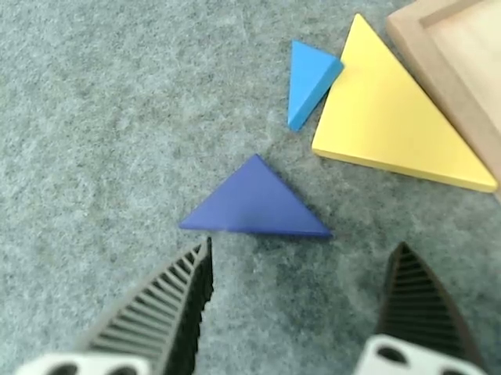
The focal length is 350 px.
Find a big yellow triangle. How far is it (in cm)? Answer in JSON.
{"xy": [380, 121], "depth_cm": 14.6}
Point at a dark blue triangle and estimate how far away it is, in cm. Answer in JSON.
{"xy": [253, 202], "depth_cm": 14.8}
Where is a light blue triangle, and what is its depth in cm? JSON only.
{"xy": [315, 68], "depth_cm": 15.7}
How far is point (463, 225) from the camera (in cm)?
13.3
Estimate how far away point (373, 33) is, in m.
0.157
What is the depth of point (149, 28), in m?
0.210
